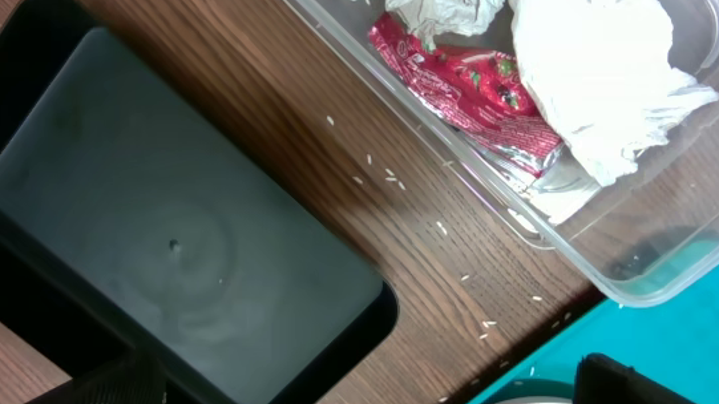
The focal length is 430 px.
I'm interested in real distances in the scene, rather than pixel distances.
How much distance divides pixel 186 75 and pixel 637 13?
26.3 centimetres

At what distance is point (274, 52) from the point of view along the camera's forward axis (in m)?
0.269

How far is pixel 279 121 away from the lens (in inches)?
10.90

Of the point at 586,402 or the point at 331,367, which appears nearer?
the point at 586,402

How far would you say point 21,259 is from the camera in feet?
0.989

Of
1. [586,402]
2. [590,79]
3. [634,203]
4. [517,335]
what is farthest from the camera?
[517,335]

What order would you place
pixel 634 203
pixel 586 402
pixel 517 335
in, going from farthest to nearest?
pixel 517 335
pixel 634 203
pixel 586 402

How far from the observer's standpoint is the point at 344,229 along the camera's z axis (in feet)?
0.940

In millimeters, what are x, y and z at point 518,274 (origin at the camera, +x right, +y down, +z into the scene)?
(106, 48, 284)

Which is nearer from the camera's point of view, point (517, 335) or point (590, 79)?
point (590, 79)

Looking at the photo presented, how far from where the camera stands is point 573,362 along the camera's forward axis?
289 mm

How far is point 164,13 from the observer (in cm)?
27.0

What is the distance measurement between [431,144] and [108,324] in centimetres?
25.8

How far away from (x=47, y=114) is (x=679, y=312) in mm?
435

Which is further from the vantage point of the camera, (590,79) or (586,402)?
(590,79)

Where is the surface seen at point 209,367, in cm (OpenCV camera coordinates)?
(-10.8, 12.0, 30.9)

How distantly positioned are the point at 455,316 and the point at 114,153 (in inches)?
9.88

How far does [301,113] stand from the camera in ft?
0.902

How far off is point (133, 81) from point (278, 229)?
12.9 centimetres

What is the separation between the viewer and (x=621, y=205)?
0.270 m

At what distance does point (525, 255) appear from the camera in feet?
0.922

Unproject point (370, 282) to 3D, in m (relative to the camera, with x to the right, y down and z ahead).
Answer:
(0.007, 0.054, 0.290)

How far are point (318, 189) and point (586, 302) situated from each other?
0.195m
